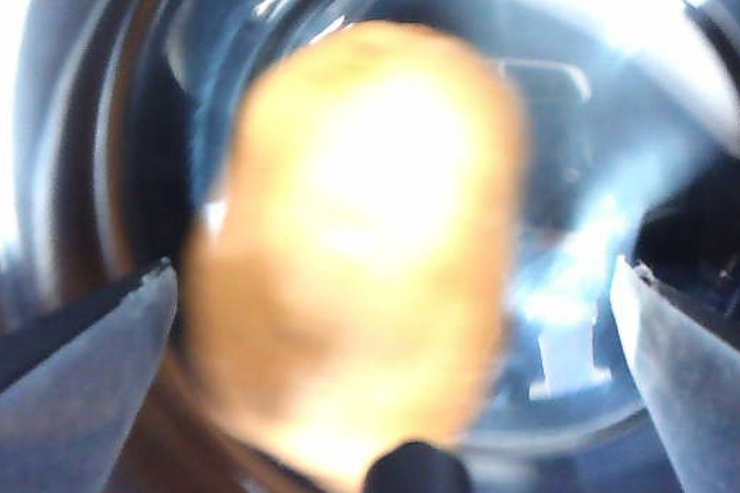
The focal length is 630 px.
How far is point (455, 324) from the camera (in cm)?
10.8
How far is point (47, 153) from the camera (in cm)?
11.9
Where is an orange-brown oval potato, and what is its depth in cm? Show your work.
Position in the image: (345, 284)
Endpoints: (194, 233), (505, 276)
Apparent size = sqrt((505 - 194)^2 + (276 - 233)^2) = 314 px
Actual size: about 5.7 cm
Depth = focal length * actual size / apparent size = 630 * 5.7 / 314 = 11.4 cm
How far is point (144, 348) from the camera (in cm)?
9.1
